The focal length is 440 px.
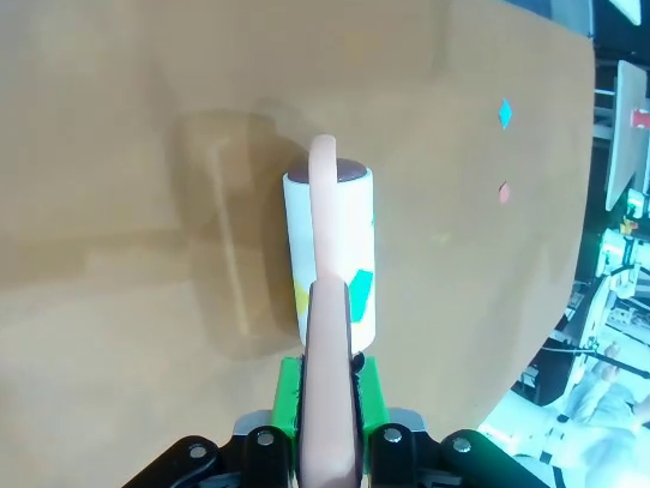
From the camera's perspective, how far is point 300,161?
0.241m

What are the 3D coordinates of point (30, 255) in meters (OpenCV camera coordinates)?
(-0.119, 0.003, 0.148)

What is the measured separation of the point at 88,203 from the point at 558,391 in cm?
238.4

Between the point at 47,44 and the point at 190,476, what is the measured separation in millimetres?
160

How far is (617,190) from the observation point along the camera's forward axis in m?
1.524

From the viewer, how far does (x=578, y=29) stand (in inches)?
124.21

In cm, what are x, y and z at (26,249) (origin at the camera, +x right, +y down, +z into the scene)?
(-12.0, 0.1, 14.7)

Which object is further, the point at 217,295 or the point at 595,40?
the point at 595,40

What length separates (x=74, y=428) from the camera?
0.570 feet

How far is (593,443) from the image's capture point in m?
0.735

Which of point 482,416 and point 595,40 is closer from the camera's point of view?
point 482,416

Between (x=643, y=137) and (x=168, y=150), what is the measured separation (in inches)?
105.30

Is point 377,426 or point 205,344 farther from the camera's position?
point 205,344

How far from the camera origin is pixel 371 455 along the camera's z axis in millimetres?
101

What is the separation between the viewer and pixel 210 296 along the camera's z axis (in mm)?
218

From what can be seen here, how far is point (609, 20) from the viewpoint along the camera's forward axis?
10.861ft

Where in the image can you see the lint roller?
(344, 255)

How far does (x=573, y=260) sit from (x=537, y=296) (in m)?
0.255
